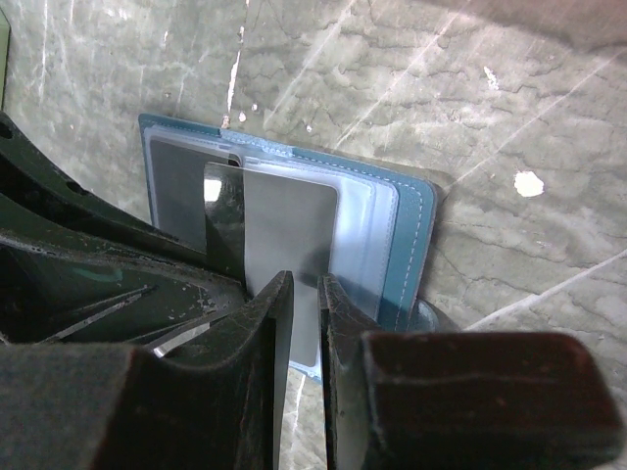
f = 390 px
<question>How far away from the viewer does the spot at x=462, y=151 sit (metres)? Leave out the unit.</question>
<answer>0.11</answer>
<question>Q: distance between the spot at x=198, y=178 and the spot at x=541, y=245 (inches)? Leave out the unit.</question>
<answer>5</answer>
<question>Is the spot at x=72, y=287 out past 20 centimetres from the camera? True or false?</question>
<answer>false</answer>
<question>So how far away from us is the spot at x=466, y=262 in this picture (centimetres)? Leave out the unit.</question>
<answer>12</answer>
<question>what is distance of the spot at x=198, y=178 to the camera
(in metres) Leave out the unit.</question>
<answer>0.18</answer>
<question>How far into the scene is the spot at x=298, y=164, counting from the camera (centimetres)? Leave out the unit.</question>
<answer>14</answer>
